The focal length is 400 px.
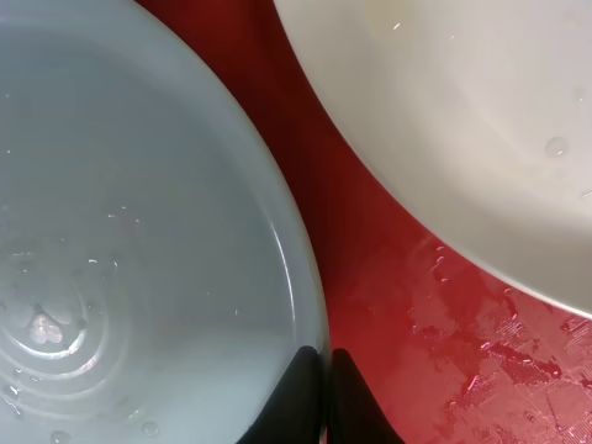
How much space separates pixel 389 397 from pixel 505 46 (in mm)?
93

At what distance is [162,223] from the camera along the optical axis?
11.3 cm

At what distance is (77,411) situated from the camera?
13.4 centimetres

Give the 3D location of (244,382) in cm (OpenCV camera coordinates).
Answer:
(-1.5, 4.7, 11.7)

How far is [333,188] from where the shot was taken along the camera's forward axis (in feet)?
0.34

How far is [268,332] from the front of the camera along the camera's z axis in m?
0.11

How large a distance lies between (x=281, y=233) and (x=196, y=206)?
24mm

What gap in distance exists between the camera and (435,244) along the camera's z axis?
0.327 feet

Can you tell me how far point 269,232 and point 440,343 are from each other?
2.12 inches

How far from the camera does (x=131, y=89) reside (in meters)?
0.11

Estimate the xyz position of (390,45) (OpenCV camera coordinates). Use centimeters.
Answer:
(2.0, -3.8, 8.4)

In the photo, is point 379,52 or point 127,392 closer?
point 379,52

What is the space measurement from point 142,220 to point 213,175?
0.03 m

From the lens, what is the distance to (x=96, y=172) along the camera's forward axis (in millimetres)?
115

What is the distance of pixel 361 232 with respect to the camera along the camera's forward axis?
10.4 centimetres

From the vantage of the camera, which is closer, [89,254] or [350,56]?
[350,56]

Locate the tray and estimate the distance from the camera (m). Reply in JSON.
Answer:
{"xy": [426, 307], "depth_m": 0.103}

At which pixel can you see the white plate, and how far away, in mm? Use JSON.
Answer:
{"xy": [523, 123], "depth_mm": 87}

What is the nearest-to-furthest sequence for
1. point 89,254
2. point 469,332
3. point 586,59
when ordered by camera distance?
1. point 586,59
2. point 469,332
3. point 89,254
